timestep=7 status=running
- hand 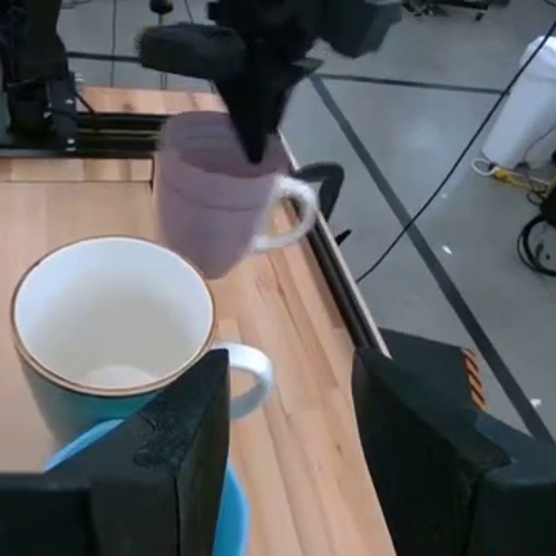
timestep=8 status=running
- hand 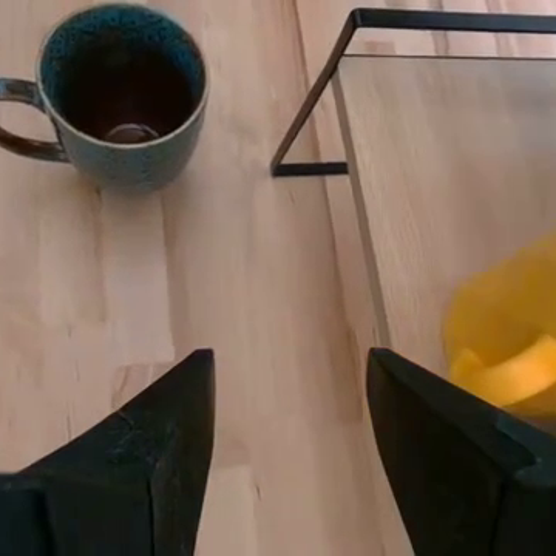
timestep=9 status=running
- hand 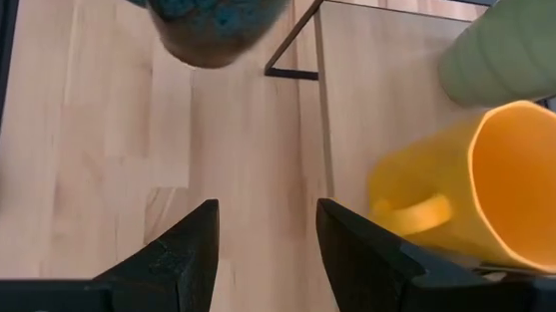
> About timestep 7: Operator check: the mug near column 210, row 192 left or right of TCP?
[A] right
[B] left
[B]
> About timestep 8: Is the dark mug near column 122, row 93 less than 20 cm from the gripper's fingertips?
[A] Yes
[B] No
[B]
